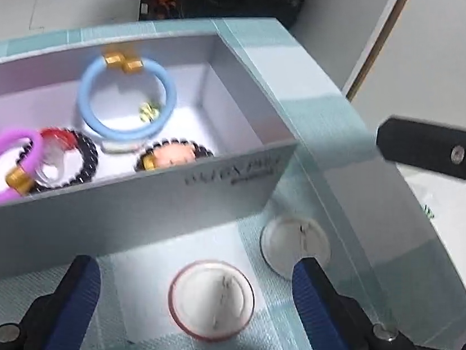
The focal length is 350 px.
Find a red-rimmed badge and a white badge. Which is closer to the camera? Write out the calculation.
Red-rimmed badge: at (212, 300), depth ≈ 16.4 cm
White badge: at (295, 240), depth ≈ 19.0 cm
Compare the depths: 16.4 < 19.0
Answer: red-rimmed badge
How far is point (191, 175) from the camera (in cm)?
14.0
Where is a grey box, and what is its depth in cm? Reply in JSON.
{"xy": [83, 227], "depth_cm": 14.2}
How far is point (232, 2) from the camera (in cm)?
46.5
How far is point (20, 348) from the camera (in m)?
0.07
